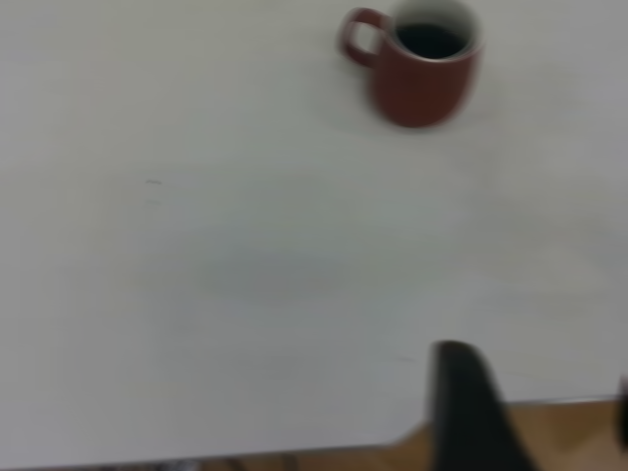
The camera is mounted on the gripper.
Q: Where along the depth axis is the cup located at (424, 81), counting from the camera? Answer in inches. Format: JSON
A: {"result_in": 20}
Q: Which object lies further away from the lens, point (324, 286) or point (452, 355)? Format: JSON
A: {"result": "point (324, 286)"}
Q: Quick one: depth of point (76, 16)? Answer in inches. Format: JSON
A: {"result_in": 25}
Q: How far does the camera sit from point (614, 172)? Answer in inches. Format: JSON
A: {"result_in": 22}
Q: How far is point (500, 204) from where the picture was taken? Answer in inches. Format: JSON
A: {"result_in": 21}
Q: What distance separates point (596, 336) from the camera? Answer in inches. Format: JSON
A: {"result_in": 19}
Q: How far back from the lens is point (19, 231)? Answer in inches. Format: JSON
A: {"result_in": 20}
